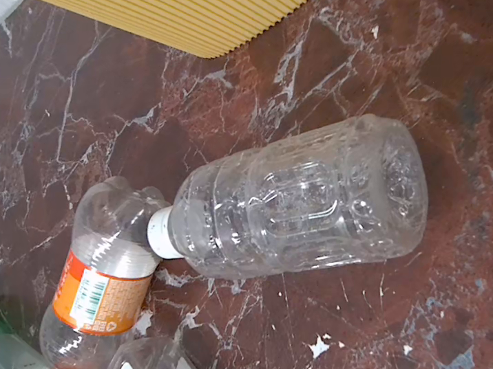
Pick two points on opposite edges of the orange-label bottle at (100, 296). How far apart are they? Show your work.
True span ≈ 4.0 cm
Endpoints: (88, 333), (107, 275)
Apparent span = √((107 - 88)² + (333 - 275)²) = 61 px
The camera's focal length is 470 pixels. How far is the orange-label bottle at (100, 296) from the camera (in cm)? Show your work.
Distance from the camera = focal length × true span / apparent span = 470 × 4.0 / 61 = 30.8 cm
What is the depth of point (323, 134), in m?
0.209
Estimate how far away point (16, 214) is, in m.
0.493
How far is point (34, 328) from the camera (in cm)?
44.2
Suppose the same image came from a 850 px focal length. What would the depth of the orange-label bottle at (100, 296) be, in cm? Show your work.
Distance from the camera = focal length × true span / apparent span = 850 × 4.0 / 61 = 55.7 cm
